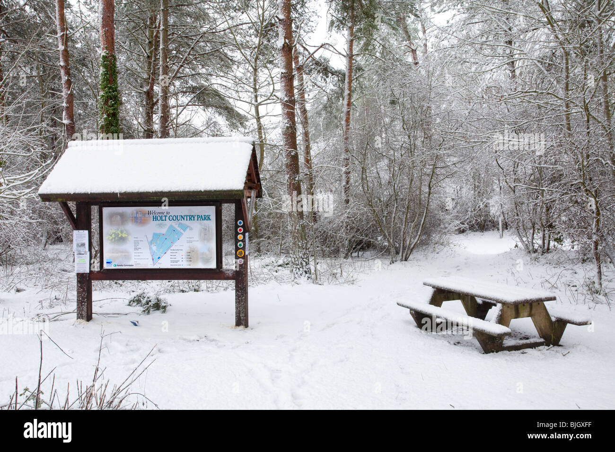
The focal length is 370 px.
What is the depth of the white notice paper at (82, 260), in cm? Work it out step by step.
Opposite edges: (81, 252), (81, 273)
Real span ≈ 28.8 cm
Apparent span = 273 − 252 = 21 px
Distance from the camera = focal length × real span ÷ apparent span = 370 × 28.8 ÷ 21 = 507.4 cm
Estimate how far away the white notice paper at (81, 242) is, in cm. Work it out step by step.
Opposite edges: (80, 230), (80, 252)
Real span ≈ 30.9 cm
Apparent span = 252 − 230 = 22 px
Distance from the camera = focal length × real span ÷ apparent span = 370 × 30.9 ÷ 22 = 519.7 cm
